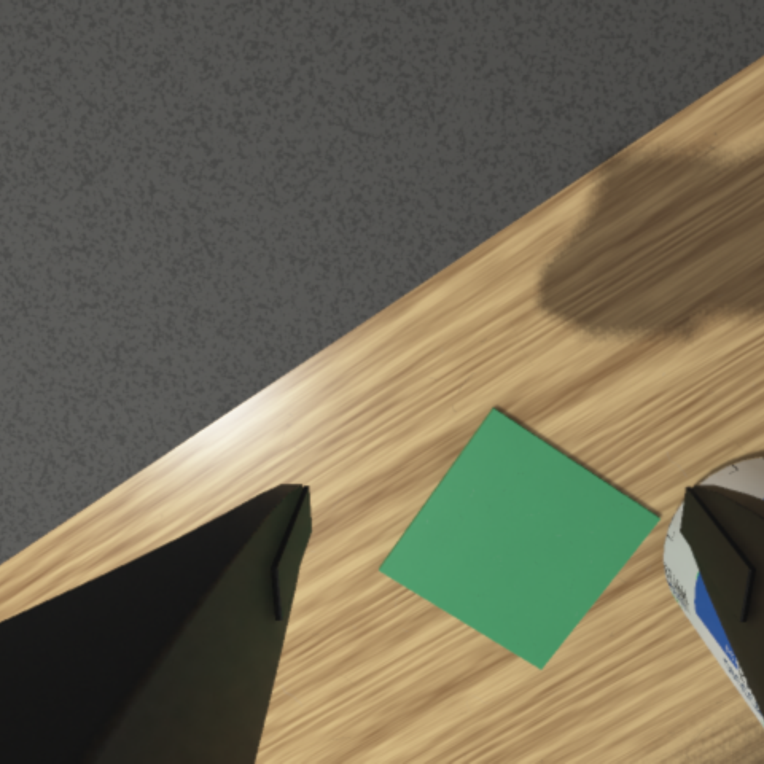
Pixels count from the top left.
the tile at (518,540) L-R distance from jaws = right 1.8 cm
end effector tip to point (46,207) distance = 17.8 cm
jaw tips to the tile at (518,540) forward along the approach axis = 10.0 cm
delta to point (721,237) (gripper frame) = right 7.9 cm; up 3.1 cm; forward 11.5 cm
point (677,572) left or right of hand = right
